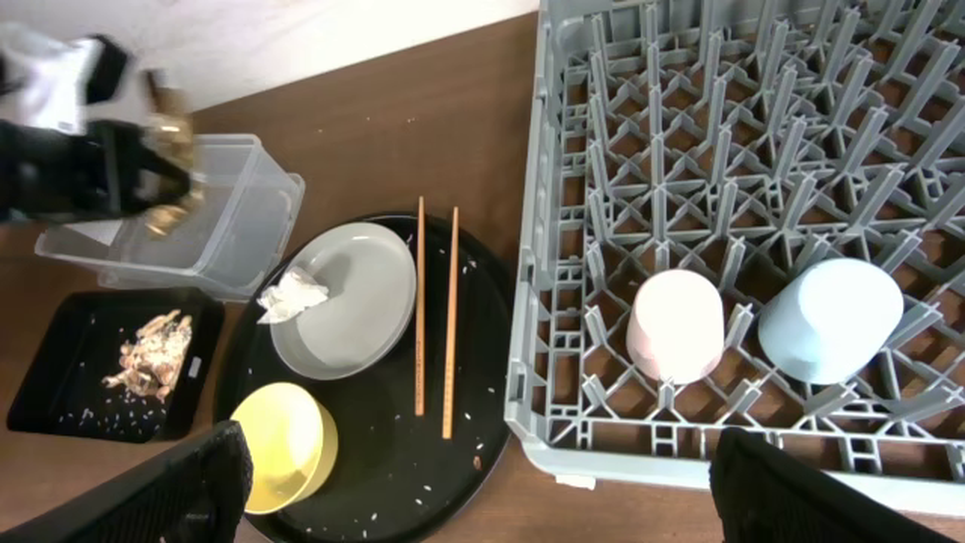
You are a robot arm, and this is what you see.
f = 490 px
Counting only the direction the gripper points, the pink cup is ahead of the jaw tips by 21.9 cm.
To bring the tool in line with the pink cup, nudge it right.
